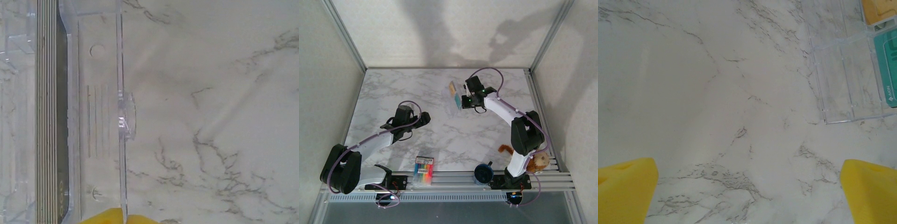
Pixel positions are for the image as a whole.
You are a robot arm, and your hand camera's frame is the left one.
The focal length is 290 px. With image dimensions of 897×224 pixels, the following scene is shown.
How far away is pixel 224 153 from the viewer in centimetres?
19.2

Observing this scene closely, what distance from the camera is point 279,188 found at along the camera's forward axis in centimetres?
18.8

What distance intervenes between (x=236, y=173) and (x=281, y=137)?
0.119 ft

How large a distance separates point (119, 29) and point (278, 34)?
104 millimetres

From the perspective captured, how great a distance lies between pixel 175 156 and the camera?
19.4 centimetres

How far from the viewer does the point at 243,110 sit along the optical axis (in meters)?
0.192

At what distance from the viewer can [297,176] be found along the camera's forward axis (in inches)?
7.37

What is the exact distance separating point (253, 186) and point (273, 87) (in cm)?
6.4

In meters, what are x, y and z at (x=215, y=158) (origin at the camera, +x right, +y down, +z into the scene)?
(0.043, 0.030, 0.192)

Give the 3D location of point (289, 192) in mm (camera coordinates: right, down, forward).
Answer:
(87, 50, 187)

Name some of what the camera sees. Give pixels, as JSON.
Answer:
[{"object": "clear plastic case", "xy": [97, 84]}]

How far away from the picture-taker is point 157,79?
0.650 ft

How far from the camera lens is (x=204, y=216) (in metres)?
0.191

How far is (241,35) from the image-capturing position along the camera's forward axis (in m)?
0.195

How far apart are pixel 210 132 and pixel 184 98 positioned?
0.028 meters
